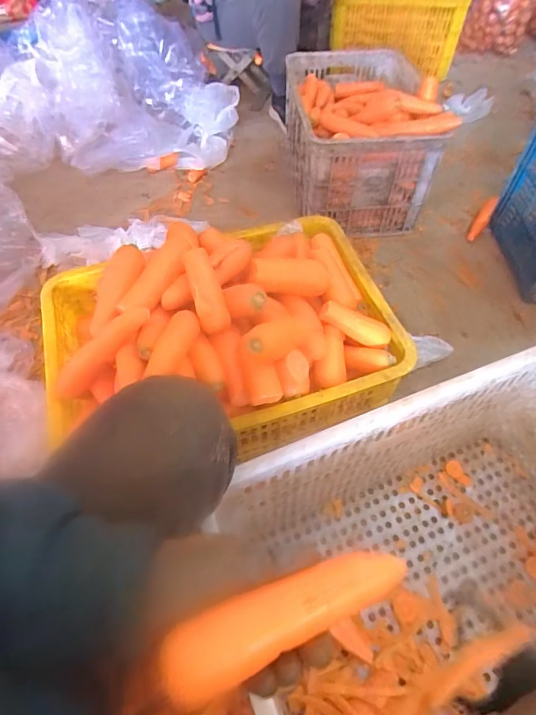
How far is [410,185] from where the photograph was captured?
3.893 feet

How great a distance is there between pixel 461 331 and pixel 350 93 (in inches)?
37.27

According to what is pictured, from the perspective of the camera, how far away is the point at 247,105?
176.4 centimetres

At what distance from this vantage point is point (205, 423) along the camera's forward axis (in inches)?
16.66

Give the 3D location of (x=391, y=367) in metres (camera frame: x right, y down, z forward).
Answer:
(0.185, 0.015, 0.624)

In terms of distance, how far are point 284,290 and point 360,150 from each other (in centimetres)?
62.6

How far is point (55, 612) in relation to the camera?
0.249 m

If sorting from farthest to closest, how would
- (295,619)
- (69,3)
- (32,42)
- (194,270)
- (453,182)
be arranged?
1. (32,42)
2. (69,3)
3. (453,182)
4. (194,270)
5. (295,619)

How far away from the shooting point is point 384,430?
57.3 cm

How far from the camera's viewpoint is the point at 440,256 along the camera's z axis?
1.256m

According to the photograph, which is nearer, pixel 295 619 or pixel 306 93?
pixel 295 619

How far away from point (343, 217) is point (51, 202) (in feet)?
3.286

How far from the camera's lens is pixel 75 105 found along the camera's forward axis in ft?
4.799

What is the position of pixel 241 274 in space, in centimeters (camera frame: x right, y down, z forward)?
(-4.1, -13.0, 65.6)

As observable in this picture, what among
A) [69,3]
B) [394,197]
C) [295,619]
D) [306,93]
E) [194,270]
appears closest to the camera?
[295,619]

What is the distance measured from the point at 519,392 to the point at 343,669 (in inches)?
20.92

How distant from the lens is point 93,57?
1.658 m

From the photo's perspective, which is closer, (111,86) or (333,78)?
(333,78)

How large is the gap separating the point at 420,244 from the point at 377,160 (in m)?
0.296

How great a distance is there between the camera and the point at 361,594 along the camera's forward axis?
10.43 inches

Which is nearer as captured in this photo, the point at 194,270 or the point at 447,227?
the point at 194,270

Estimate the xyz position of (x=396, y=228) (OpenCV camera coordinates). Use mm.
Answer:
(395, -396, 1286)

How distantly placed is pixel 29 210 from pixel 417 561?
1.557 meters
